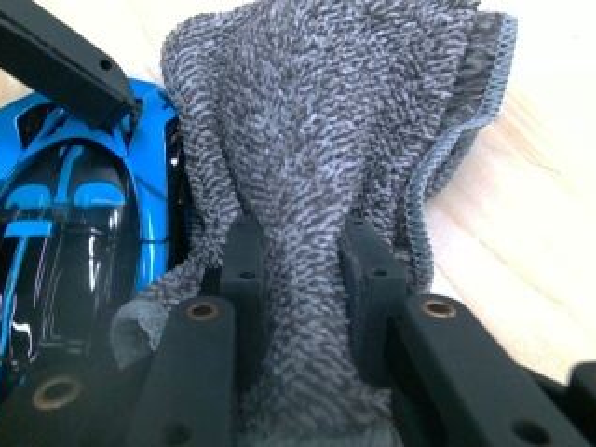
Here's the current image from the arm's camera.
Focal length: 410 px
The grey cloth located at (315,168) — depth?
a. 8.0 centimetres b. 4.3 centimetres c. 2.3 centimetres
a.
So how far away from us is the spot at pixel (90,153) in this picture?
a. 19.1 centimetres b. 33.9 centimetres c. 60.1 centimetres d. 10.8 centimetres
d.
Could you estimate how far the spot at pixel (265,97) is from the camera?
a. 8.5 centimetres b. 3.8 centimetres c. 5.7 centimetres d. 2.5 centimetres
a.
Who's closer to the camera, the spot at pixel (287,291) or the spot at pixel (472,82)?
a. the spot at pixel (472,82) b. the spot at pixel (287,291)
b.
